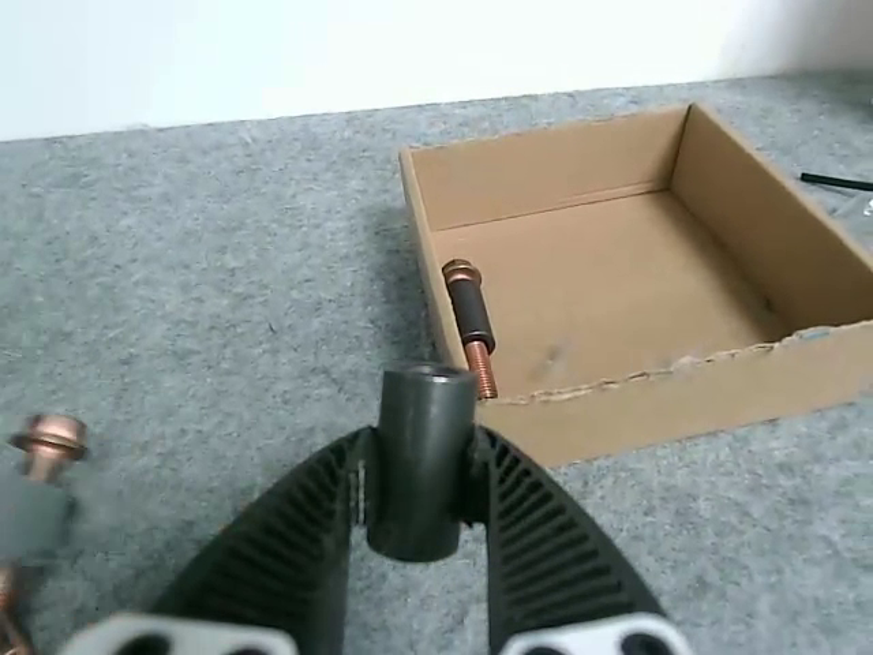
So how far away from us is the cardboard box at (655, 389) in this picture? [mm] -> 200 mm
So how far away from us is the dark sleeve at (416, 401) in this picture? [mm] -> 109 mm
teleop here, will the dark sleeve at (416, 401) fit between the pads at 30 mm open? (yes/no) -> Yes
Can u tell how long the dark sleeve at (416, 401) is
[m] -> 0.036 m
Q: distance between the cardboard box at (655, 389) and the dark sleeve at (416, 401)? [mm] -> 117 mm
